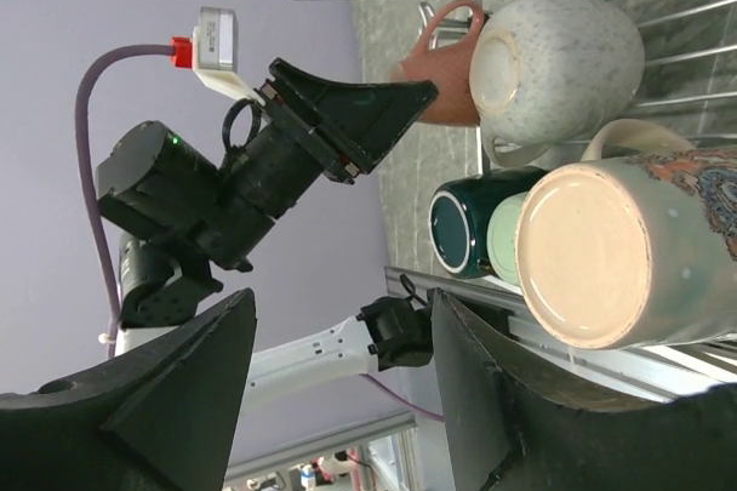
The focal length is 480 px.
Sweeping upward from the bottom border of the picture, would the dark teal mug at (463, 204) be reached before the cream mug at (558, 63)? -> yes
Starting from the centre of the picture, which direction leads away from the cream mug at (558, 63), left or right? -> left
